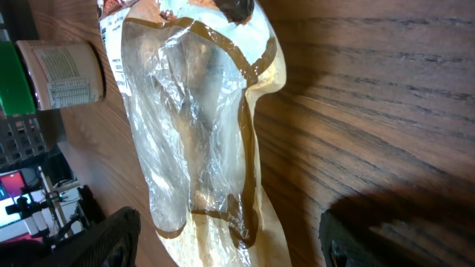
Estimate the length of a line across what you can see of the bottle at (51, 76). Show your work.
Actual size ≈ 6.4 cm
Endpoints: (51, 41), (51, 108)
Size in pixels = 108 − 41 = 67 px
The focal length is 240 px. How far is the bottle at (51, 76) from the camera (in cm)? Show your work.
Depth = focal length × actual size / size in pixels = 240 × 6.4 / 67 = 22.9 cm
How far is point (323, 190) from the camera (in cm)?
9.3
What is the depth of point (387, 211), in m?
0.078
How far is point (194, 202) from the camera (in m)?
0.115
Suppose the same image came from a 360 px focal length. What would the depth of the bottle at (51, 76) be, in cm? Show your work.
Depth = focal length × actual size / size in pixels = 360 × 6.4 / 67 = 34.4 cm
